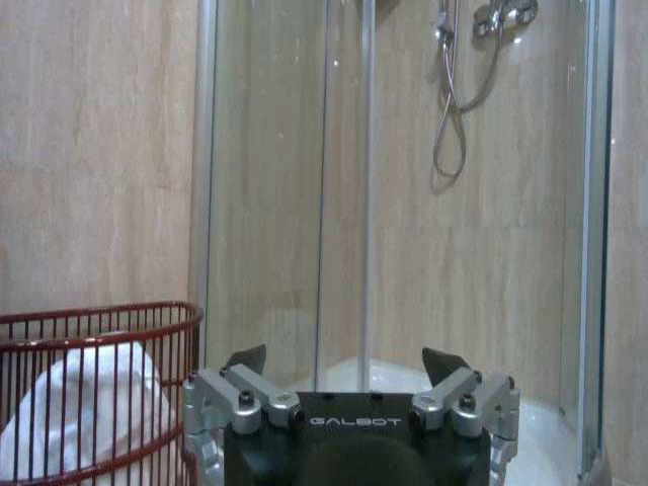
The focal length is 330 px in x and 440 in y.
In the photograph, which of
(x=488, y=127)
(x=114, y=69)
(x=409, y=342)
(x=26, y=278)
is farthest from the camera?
(x=409, y=342)

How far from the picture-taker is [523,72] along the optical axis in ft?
4.039

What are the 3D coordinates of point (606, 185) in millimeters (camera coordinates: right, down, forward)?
(633, -103, 759)

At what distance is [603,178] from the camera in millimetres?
748

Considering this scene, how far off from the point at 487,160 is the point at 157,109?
1.143 m

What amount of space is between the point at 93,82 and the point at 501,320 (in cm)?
133.8

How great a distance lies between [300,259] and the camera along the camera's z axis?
0.685 metres

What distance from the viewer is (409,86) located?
1.466 meters

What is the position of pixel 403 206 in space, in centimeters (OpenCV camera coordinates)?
(31.2, -13.0, 144.8)

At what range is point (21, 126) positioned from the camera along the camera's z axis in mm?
582

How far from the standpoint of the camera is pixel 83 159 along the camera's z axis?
65.7cm

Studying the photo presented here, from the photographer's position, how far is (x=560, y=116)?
3.798 feet

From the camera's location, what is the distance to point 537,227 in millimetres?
1182

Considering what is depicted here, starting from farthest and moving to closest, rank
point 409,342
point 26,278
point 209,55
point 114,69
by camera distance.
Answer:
point 409,342 → point 209,55 → point 114,69 → point 26,278

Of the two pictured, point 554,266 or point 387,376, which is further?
point 387,376

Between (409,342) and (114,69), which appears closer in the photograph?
(114,69)

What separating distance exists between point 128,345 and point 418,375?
1112 millimetres

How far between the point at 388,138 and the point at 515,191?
21.89 inches

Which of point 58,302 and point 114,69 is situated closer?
point 58,302

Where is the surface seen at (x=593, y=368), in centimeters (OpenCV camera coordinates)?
(59.1, 20.9, 74.3)

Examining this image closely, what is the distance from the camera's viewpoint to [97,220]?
0.677 m

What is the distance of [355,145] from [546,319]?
0.924m

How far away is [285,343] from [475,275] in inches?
34.70
